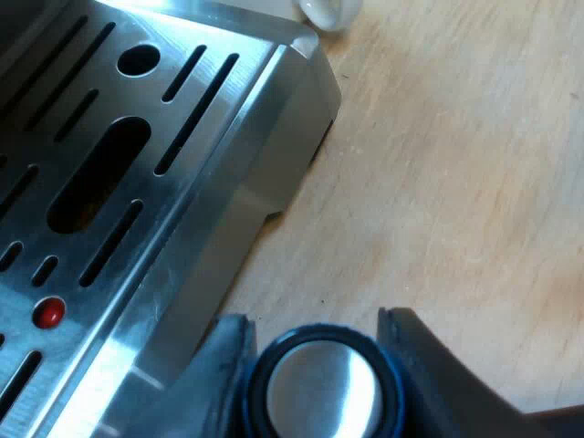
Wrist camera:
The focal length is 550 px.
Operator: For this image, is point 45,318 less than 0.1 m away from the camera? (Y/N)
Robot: N
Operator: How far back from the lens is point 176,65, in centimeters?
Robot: about 23.6 cm
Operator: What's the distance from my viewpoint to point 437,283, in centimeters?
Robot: about 23.9 cm
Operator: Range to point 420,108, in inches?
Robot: about 11.4 in
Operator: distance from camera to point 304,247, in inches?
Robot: about 9.9 in
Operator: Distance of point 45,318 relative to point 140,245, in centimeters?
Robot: about 3.8 cm
